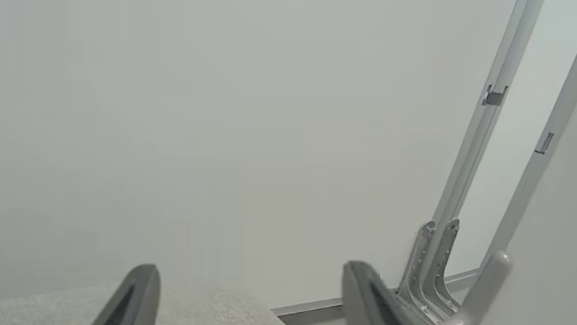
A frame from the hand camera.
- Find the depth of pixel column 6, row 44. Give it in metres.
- roughly 0.46 m
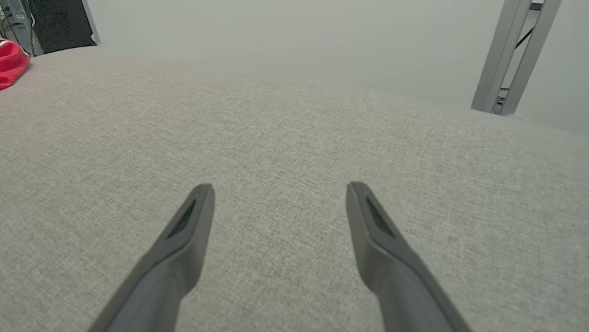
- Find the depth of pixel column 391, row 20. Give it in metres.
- roughly 0.55 m
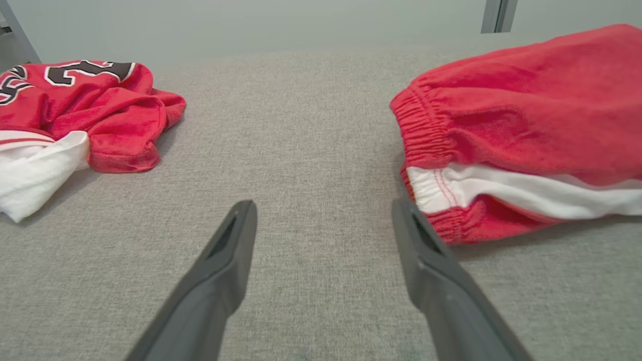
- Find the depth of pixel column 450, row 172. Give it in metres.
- roughly 0.16 m
